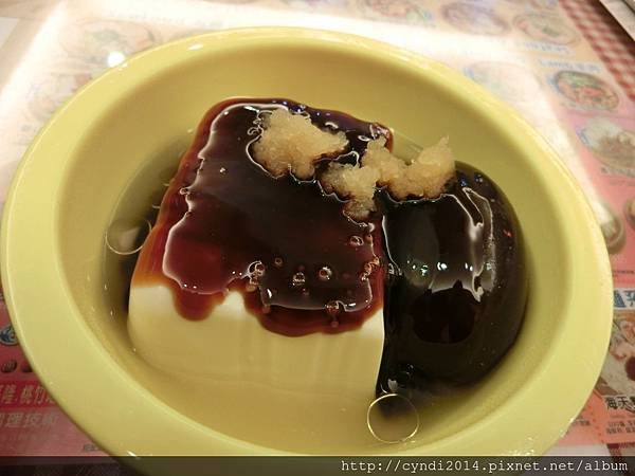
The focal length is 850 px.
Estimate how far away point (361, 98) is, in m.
0.270
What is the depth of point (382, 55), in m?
0.260
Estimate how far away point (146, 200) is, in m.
0.246
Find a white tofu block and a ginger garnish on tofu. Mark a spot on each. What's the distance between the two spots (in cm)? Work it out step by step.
White tofu block: pixel (253, 348), depth ~ 20.9 cm
Ginger garnish on tofu: pixel (358, 178), depth ~ 22.1 cm
Offset in the image plane ~ 5.0 cm
Depth offset = 22.1 - 20.9 = 1.2 cm
Total distance = sqrt(offset in the image plane**2 + depth offset**2) = sqrt(5.0**2 + 1.2**2) = 5.1 cm
